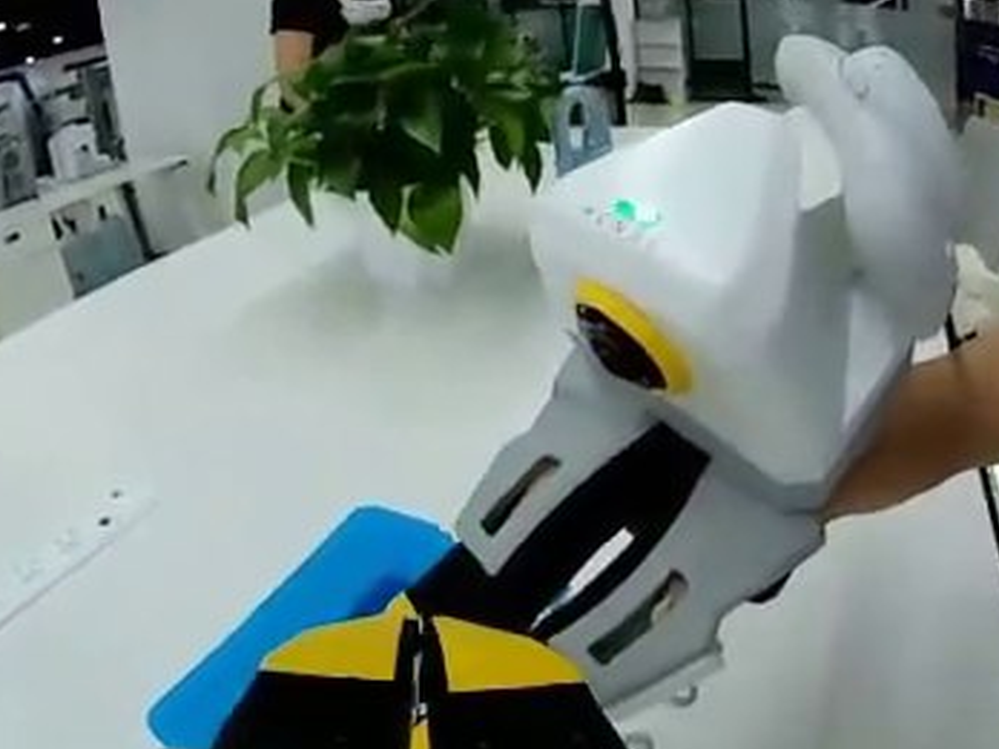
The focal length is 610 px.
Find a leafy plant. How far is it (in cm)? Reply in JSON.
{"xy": [383, 121], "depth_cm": 57.2}
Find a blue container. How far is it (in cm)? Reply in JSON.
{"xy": [377, 552], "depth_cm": 31.3}
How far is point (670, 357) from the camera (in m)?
0.095
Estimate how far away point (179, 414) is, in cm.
53.3
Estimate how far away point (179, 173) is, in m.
3.107
